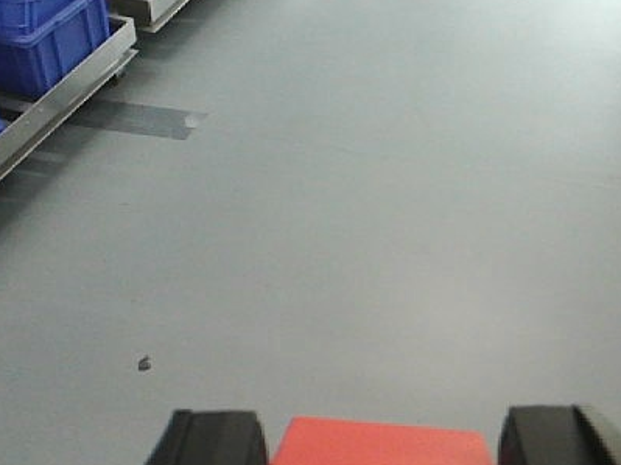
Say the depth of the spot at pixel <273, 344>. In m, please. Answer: 1.50 m
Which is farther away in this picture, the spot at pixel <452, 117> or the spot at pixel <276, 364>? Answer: the spot at pixel <452, 117>
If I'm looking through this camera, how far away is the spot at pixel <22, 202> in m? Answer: 2.00 m
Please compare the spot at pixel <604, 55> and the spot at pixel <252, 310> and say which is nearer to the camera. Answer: the spot at pixel <252, 310>
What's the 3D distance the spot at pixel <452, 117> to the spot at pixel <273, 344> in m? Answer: 0.83 m
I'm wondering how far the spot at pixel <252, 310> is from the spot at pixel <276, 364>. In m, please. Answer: 0.16 m
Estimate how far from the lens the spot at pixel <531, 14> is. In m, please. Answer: 2.30 m
